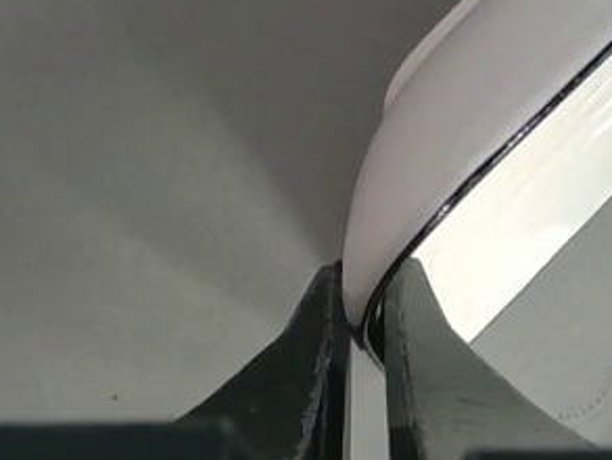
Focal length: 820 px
Does the surface at 42,93 sit beyond the 40 centimetres mark from the camera? Return JSON.
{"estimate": false}
Could you check which is nearer to the camera, the surface at 36,369 or the surface at 583,423? Return JSON.
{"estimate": "surface at 36,369"}
How far back from the lens is the surface at 32,354 in centimetres? Roughly is fine. Return JSON.
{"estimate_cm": 21}
camera to the surface at 209,103 distance pls
Answer in centimetres. Roughly is fine. Return JSON.
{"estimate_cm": 20}
Tell me how far into the scene the surface at 174,141 sits, measured from the camera. Answer in centimetres. Roughly is fine. Return JSON.
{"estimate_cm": 20}
